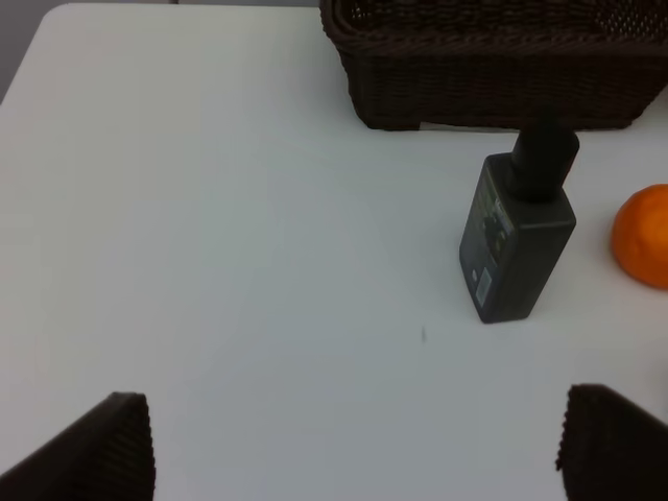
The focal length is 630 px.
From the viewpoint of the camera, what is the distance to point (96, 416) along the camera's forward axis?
0.324 ft

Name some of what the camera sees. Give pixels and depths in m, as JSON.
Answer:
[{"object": "dark green bottle", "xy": [517, 240], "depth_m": 0.361}]

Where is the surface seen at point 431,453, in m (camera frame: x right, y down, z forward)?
(0.058, 0.122, 0.376)

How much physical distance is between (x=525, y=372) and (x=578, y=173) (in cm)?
20.2

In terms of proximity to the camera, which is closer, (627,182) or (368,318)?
(368,318)

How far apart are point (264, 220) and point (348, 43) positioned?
14.6cm

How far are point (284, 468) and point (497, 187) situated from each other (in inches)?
8.09

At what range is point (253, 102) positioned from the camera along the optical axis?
58.5cm

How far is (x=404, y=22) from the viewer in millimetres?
638

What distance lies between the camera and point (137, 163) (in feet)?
1.740

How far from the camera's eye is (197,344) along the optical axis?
420mm

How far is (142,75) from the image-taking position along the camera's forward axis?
1.993 ft

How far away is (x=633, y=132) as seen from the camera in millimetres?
564

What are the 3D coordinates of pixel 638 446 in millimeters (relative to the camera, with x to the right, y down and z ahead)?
(44, 29, 93)

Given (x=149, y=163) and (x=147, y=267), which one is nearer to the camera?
(x=147, y=267)

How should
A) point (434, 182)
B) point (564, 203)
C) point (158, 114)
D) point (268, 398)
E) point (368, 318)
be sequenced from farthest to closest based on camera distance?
point (158, 114) → point (434, 182) → point (368, 318) → point (268, 398) → point (564, 203)

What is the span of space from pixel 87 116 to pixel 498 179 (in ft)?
1.232

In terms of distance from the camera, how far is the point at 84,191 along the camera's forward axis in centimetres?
50.8
